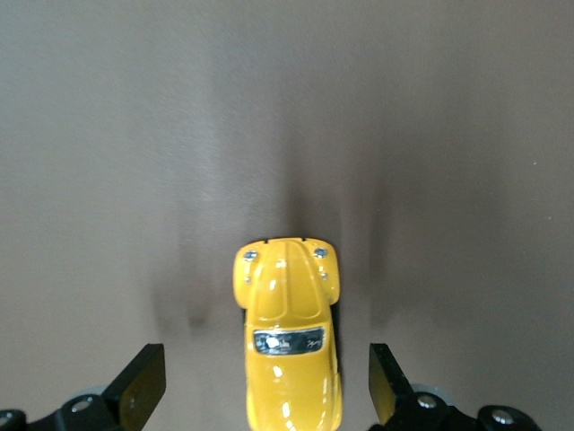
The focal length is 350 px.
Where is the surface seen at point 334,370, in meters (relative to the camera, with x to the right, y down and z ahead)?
(0.020, 0.067, 0.153)

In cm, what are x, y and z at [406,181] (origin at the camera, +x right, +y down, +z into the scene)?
(5.4, -1.7, 16.1)

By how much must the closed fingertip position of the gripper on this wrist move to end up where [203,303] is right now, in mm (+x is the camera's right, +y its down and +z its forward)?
(-32, -21, 6)

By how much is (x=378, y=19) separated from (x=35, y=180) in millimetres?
172

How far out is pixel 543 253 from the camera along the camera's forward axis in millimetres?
166

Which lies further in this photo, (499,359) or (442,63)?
(499,359)

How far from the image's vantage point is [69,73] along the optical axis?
154 millimetres

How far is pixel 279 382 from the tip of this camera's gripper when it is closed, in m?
0.022

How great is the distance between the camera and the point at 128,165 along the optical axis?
0.160m

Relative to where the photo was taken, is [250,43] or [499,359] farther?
[499,359]

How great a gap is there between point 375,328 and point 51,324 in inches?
6.36

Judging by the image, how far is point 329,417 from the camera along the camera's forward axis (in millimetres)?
154

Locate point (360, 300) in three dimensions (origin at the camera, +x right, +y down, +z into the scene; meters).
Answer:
(0.035, 0.040, 0.170)

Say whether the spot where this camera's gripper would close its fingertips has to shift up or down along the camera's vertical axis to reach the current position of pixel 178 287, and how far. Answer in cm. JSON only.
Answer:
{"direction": "up", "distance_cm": 2.9}

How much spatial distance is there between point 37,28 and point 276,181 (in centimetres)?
12.4

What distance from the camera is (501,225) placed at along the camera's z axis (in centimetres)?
16.4

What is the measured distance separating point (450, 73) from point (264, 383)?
0.515 ft

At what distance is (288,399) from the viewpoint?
0.476ft

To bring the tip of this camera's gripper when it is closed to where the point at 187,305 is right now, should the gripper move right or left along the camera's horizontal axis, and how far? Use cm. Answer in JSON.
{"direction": "left", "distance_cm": 4.0}

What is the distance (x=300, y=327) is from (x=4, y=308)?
0.487 ft

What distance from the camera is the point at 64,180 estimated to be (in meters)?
0.161

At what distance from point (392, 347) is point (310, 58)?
14.3cm

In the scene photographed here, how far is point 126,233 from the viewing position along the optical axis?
165mm

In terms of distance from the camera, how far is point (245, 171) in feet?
0.526
